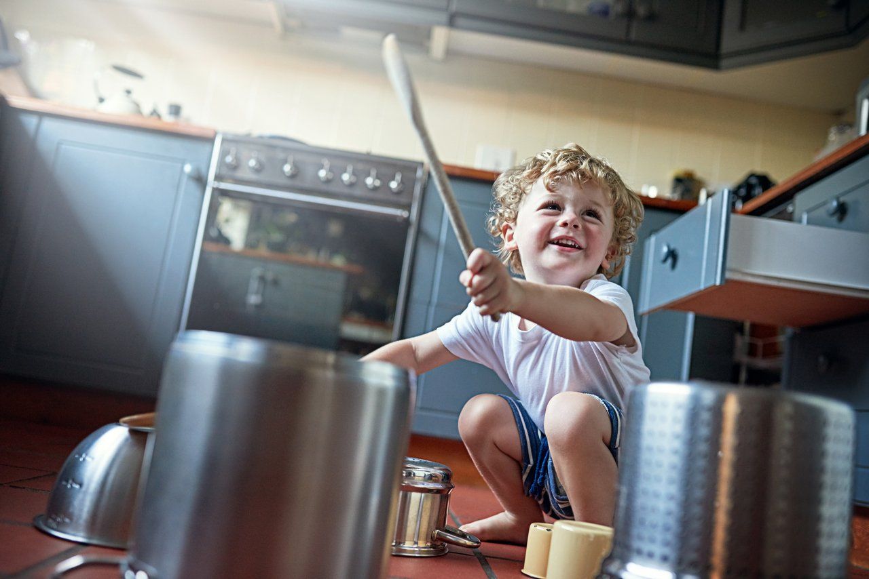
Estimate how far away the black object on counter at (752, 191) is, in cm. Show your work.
Edge pixels: (733, 205), (773, 179)
Real size: about 13.8 cm
Size in the image = sqrt((773 - 733)^2 + (205 - 179)^2) = 48 px
Focal length: about 760 px
Distance from the camera = focal length * real size / size in the image = 760 * 13.8 / 48 = 218.5 cm
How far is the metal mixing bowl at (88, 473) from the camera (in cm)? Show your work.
Edge pixels: (135, 414), (101, 546)
Real size: about 12.4 cm
Size in the image = sqrt((135 - 101)^2 + (546 - 414)^2) = 136 px
Distance from the camera = focal length * real size / size in the image = 760 * 12.4 / 136 = 69.3 cm
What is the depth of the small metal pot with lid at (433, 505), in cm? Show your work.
Edge pixels: (432, 461), (432, 557)
Real size: about 10.6 cm
Size in the image = 557 - 461 = 96 px
Distance from the camera = focal length * real size / size in the image = 760 * 10.6 / 96 = 83.9 cm
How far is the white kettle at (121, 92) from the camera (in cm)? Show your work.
Edge pixels: (94, 80), (144, 80)
Real size: about 14.4 cm
Size in the image = 144 - 94 = 50 px
Distance from the camera = focal length * real size / size in the image = 760 * 14.4 / 50 = 218.9 cm
